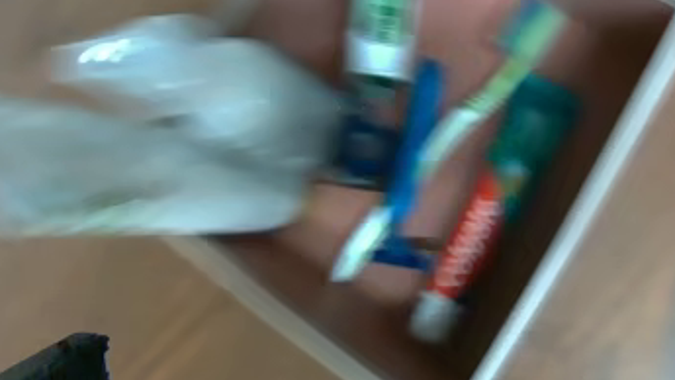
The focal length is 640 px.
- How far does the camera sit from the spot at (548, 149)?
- 30.9 cm
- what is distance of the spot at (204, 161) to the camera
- 26.9 cm
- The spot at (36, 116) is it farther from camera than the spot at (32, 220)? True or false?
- true
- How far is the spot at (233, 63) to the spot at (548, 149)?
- 16.1 cm
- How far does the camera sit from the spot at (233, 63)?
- 24.6 cm
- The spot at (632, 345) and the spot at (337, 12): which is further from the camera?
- the spot at (337, 12)
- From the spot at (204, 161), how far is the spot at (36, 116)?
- 6.6 cm
